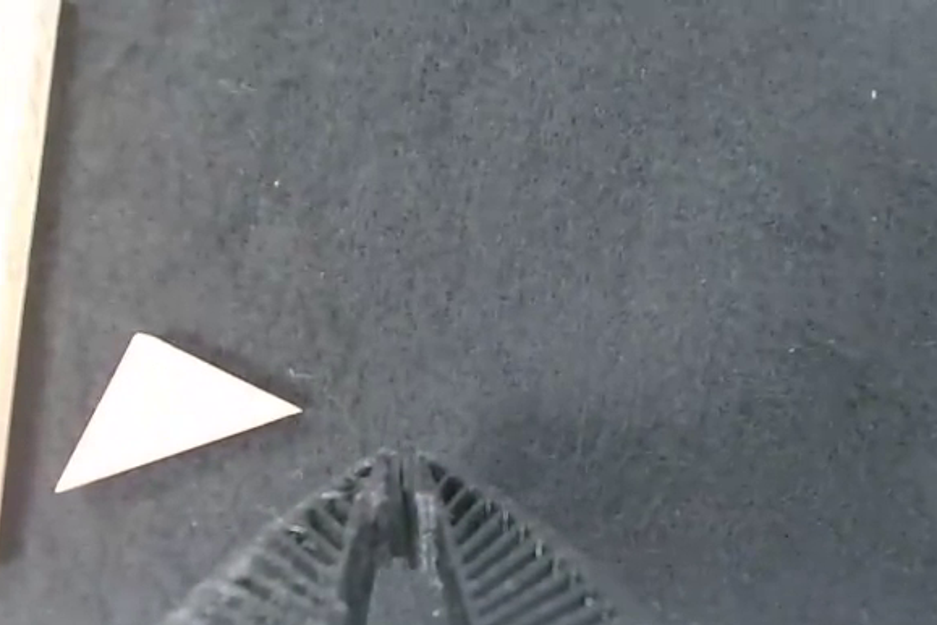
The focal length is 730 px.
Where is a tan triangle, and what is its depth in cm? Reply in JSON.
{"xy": [165, 413], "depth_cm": 14.7}
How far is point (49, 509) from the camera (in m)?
0.15
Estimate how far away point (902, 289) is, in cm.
17.0
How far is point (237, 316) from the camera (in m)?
0.16
